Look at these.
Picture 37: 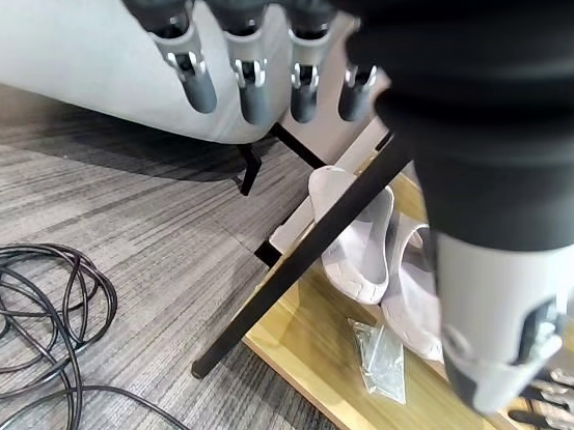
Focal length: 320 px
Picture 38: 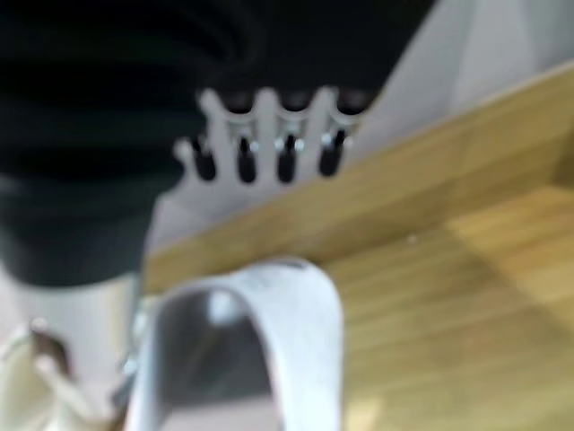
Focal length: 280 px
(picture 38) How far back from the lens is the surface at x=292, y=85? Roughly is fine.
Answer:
3 inches
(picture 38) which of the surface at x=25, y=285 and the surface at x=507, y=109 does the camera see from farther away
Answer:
The surface at x=507, y=109
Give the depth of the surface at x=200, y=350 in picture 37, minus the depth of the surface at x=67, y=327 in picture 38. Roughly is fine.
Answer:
17 inches
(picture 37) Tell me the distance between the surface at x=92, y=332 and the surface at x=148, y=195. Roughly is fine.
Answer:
13 inches
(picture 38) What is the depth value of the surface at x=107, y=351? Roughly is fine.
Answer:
4 inches
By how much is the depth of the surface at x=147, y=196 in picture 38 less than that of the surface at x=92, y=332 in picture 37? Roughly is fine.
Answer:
15 inches
